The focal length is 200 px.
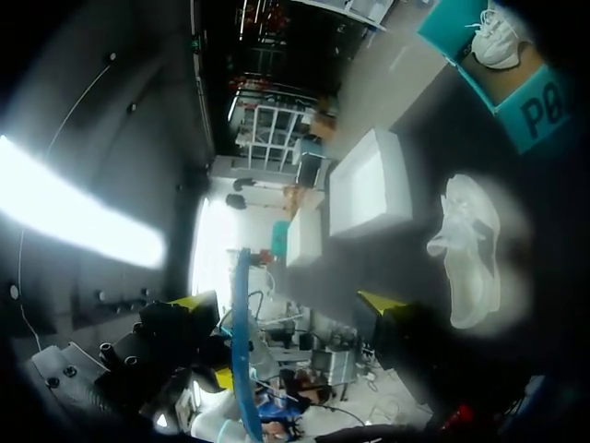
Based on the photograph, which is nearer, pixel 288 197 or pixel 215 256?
pixel 215 256

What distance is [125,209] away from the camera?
2273 millimetres

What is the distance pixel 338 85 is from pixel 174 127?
3.211 meters

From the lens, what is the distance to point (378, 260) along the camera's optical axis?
596mm

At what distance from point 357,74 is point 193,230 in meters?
4.727

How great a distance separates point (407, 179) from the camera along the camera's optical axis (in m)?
0.483

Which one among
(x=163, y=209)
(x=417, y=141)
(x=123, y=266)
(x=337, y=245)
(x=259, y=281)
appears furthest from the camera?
(x=259, y=281)

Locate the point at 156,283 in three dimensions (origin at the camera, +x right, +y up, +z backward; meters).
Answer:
(-2.846, -1.308, -3.318)

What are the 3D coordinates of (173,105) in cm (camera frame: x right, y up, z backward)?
(-209.7, 212.4, -261.0)

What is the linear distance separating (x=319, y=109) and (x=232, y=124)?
2.680 m

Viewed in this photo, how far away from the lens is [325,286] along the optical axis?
3.298ft

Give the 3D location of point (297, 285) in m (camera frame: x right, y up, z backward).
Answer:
(0.068, -0.529, -1.578)

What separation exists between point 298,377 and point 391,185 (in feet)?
8.841

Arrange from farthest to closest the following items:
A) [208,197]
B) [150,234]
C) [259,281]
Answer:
[208,197] > [259,281] > [150,234]

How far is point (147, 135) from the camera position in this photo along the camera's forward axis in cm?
231.9

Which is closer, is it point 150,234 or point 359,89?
point 359,89

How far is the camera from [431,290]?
0.352 metres

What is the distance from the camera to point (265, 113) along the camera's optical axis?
12.184ft

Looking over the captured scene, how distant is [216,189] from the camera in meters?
4.777

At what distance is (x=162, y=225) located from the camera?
3611 mm

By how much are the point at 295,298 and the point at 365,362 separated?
3.293ft

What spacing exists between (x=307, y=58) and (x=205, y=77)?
244.5 cm

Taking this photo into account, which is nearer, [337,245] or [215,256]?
[337,245]
